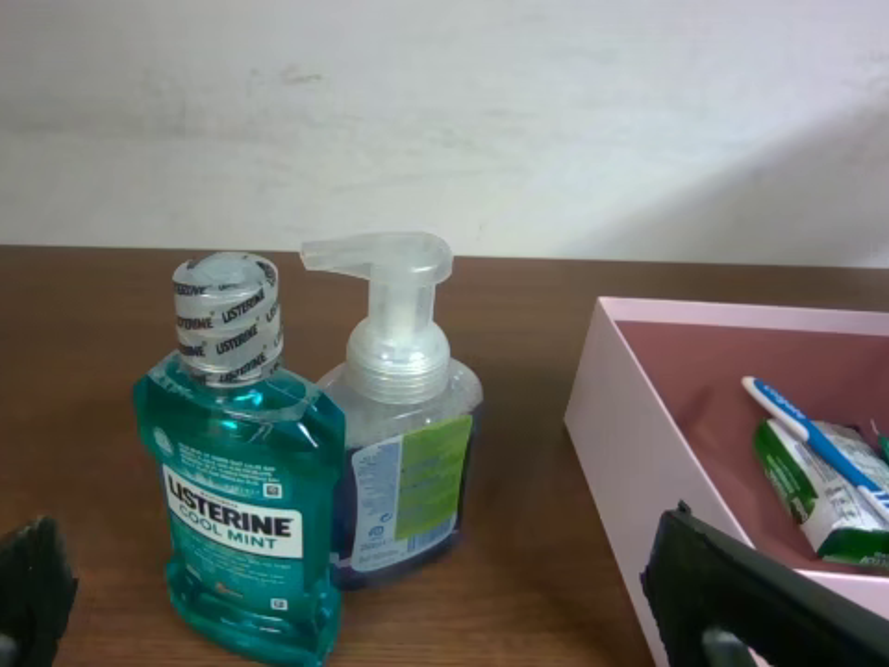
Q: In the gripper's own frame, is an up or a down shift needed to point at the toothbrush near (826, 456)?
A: down
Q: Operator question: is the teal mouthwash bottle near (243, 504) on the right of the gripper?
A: no
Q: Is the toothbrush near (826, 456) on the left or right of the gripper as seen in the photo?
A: right
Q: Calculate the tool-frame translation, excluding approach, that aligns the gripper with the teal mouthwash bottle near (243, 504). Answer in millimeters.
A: left: 40 mm, down: 67 mm
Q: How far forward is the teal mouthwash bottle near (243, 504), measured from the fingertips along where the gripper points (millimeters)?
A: around 84 mm
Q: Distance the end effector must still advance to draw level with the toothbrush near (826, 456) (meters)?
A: around 0.193 m
